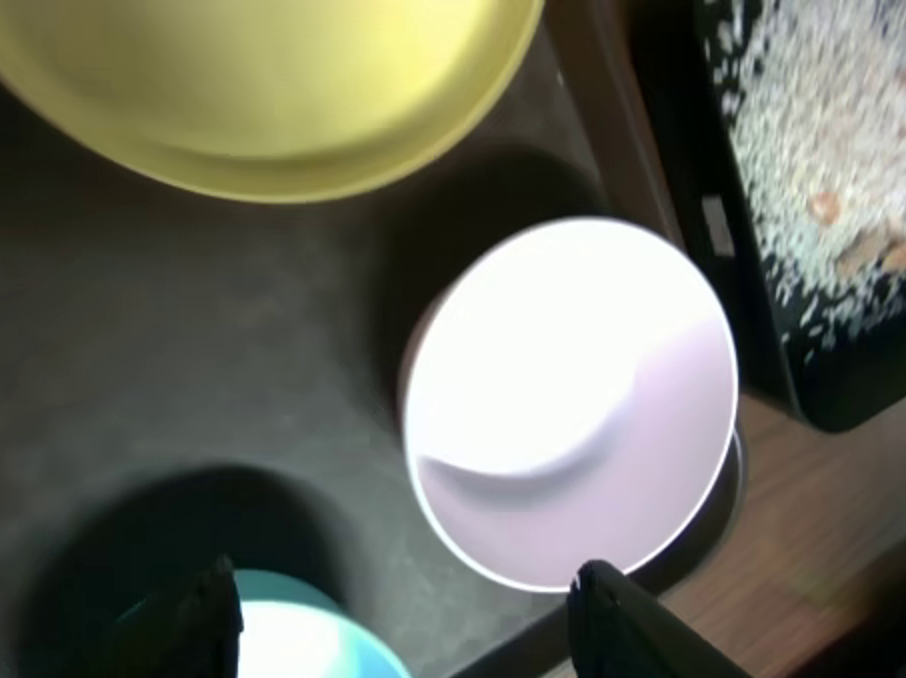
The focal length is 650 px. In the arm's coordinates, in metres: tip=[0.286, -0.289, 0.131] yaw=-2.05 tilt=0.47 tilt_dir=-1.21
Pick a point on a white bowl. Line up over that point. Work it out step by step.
White bowl: pixel (569, 383)
Going straight down, the gripper lands at: (276, 418)
Gap right in the image ≈ 0.110 m
Gap up in the image ≈ 0.010 m
Image right, in the arm's axes = (cos(yaw), sin(yaw)) = (cos(-2.05), sin(-2.05)) = (-0.461, -0.887)
Image up, in the arm's axes = (-sin(yaw), cos(yaw)) = (0.887, -0.461)
Move = gap right * image right + gap up * image up = 0.110 * (-0.461, -0.887) + 0.010 * (0.887, -0.461) = (-0.042, -0.102) m
New position = tip + move = (0.286, -0.289) + (-0.042, -0.102) = (0.244, -0.391) m
Distance to move = sqrt((-0.042)^2 + (-0.102)^2) = 0.110 m
Lined up already (within 0.02 m)? 0.110 >= 0.02, so no
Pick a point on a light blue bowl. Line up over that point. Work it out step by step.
Light blue bowl: pixel (319, 671)
Going straight down, the gripper lands at: (276, 418)
Gap right in the image ≈ 0.013 m
Gap up in the image ≈ -0.091 m
Image right, in the arm's axes = (cos(yaw), sin(yaw)) = (cos(-2.05), sin(-2.05)) = (-0.461, -0.887)
Image up, in the arm's axes = (-sin(yaw), cos(yaw)) = (0.887, -0.461)
Move = gap right * image right + gap up * image up = 0.013 * (-0.461, -0.887) + (-0.091) * (0.887, -0.461) = (-0.087, 0.030) m
New position = tip + move = (0.286, -0.289) + (-0.087, 0.030) = (0.199, -0.259) m
Distance to move = sqrt((-0.087)^2 + 0.030^2) = 0.092 m
Lined up already (within 0.02 m)? 0.092 >= 0.02, so no
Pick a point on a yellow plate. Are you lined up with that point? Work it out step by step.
Yellow plate: pixel (271, 101)
Going straight down, the gripper lands at: (276, 418)
Gap right in the image ≈ -0.001 m
Gap up in the image ≈ 0.103 m
Image right, in the arm's axes = (cos(yaw), sin(yaw)) = (cos(-2.05), sin(-2.05)) = (-0.461, -0.887)
Image up, in the arm's axes = (-sin(yaw), cos(yaw)) = (0.887, -0.461)
Move = gap right * image right + gap up * image up = -0.001 * (-0.461, -0.887) + 0.103 * (0.887, -0.461) = (0.092, -0.047) m
New position = tip + move = (0.286, -0.289) + (0.092, -0.047) = (0.378, -0.336) m
Distance to move = sqrt(0.092^2 + (-0.047)^2) = 0.103 m
Lined up (within 0.02 m)? 0.103 >= 0.02, so no
